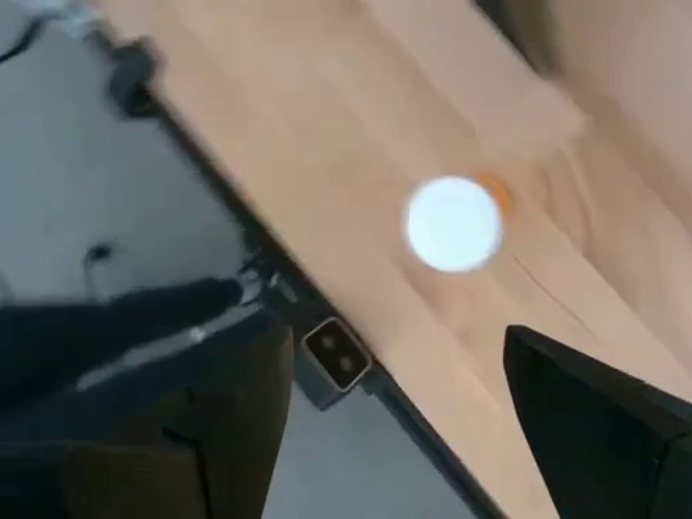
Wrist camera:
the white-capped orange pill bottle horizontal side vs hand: right
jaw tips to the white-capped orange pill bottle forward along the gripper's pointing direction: 4.4 inches
